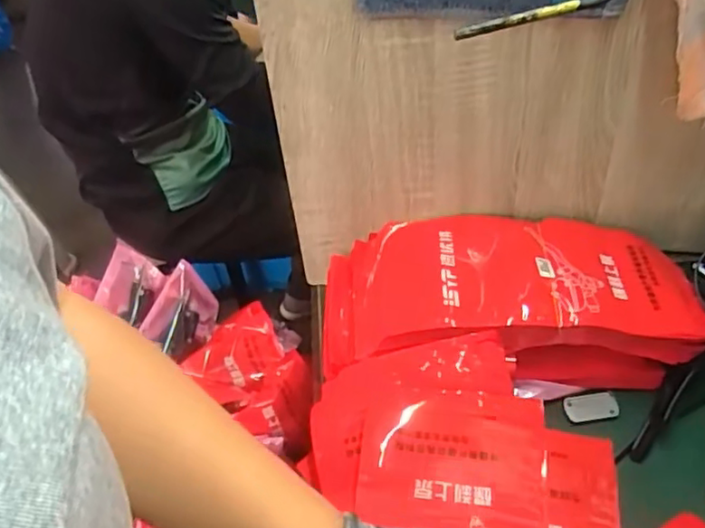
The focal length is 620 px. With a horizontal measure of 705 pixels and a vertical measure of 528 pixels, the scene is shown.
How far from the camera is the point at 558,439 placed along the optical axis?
0.541 metres

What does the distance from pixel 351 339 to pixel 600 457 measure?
256 mm

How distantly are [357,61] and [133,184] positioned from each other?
60.9cm

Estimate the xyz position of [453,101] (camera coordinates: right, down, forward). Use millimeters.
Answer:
(101, -161, 609)

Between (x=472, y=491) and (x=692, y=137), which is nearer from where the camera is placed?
(x=472, y=491)

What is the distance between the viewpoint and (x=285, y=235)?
3.629ft

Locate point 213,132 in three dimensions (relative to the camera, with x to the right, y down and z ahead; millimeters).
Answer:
(-249, -236, 1117)

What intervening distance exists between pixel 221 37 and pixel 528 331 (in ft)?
1.967

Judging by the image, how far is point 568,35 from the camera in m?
0.558

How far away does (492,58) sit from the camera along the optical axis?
570 mm

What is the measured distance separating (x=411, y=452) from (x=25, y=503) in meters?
0.416

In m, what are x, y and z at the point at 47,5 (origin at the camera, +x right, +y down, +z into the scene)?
(-0.424, -0.360, 0.876)

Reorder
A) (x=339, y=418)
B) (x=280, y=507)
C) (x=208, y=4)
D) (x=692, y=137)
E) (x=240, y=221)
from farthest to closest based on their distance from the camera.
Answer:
(x=240, y=221), (x=208, y=4), (x=692, y=137), (x=339, y=418), (x=280, y=507)

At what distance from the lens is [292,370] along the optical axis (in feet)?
2.906

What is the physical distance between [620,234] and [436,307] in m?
0.236

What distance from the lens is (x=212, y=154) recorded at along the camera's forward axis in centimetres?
109.0

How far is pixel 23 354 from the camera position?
16.8 centimetres

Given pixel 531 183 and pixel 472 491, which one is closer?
pixel 472 491

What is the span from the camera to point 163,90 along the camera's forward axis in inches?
36.48

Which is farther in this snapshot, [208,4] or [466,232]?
[208,4]

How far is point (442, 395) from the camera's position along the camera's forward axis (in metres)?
0.555

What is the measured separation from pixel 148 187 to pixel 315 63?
1.869 feet

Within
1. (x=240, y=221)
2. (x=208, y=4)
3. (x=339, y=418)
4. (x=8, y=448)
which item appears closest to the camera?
(x=8, y=448)
